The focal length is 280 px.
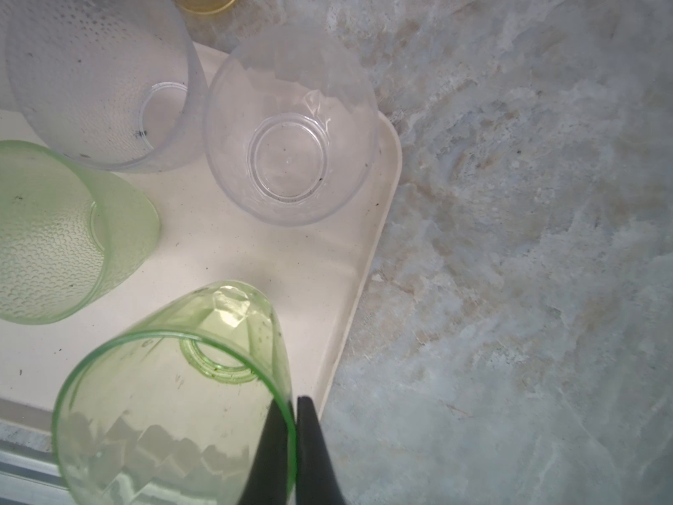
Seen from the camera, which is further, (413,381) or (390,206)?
(413,381)

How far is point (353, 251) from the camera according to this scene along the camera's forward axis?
208mm

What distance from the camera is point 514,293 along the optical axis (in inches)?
9.41

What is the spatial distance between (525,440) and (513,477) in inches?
1.23

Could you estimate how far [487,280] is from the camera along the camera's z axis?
23.4 centimetres

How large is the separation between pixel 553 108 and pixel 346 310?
19.5 cm

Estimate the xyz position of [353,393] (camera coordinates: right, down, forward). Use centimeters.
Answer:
(1.1, 10.4, 22.8)

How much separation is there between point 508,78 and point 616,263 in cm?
15.3

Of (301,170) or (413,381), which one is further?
(413,381)

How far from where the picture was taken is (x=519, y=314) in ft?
0.795

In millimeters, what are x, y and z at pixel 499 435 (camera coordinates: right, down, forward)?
(128, 138, 254)

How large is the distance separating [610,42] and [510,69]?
0.223 ft

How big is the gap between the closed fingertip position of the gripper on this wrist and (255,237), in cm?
12.5

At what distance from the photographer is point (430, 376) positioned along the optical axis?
9.32 inches

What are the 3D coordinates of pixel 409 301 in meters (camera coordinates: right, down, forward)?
(0.052, 0.035, 0.225)

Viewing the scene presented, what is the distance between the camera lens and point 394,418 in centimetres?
23.7

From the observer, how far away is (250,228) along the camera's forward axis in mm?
193

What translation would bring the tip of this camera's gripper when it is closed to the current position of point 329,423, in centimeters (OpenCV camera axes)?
(1.0, 7.7, 13.5)

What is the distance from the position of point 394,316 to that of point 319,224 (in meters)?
0.088

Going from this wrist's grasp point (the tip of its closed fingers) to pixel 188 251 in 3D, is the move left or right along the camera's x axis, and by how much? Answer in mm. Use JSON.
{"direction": "left", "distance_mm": 89}

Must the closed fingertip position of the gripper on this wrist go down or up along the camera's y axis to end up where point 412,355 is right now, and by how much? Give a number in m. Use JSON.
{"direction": "down", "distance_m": 0.024}

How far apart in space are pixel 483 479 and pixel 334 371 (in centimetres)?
16.2

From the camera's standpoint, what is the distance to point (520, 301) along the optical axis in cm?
24.1

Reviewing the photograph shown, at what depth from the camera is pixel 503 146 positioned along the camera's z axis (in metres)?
0.222

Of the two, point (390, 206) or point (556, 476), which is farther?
point (556, 476)
